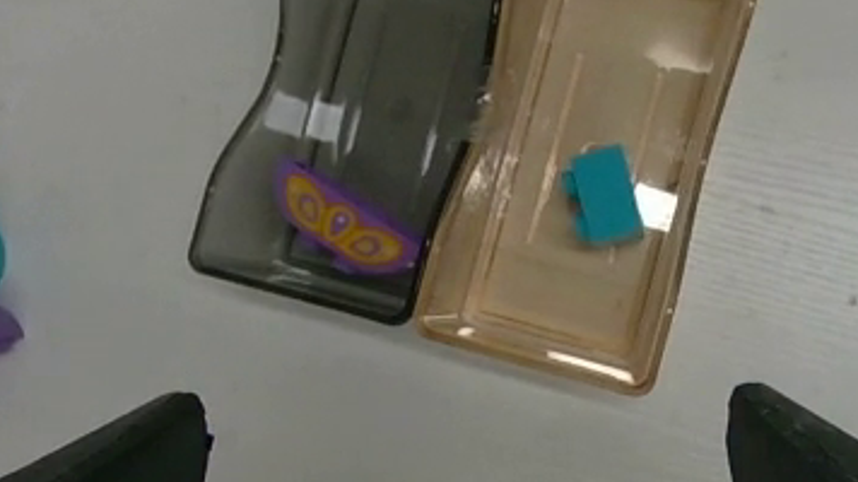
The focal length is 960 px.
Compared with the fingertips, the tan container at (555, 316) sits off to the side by 2.8 cm to the right.
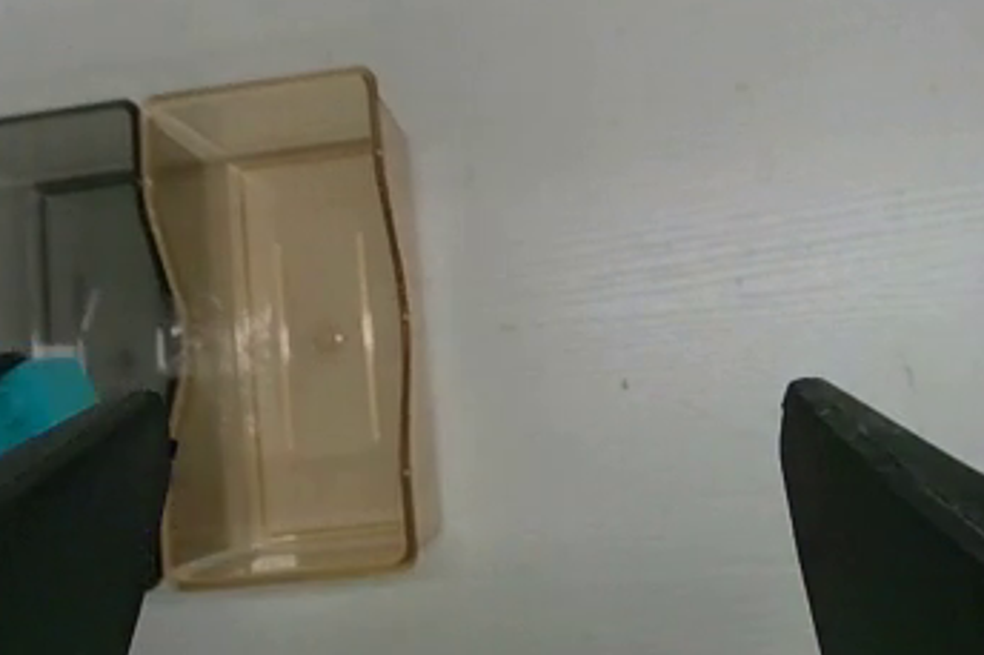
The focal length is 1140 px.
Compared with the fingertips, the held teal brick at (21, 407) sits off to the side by 11.3 cm to the left.
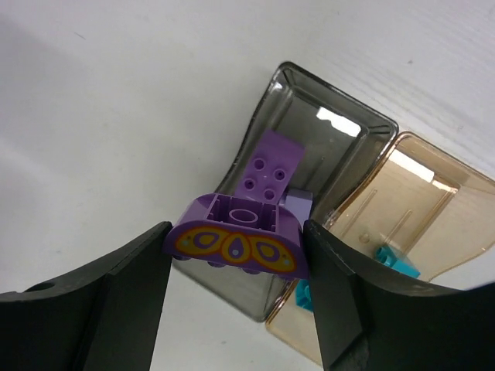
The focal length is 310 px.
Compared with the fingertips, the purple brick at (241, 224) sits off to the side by 0.2 cm to the right.
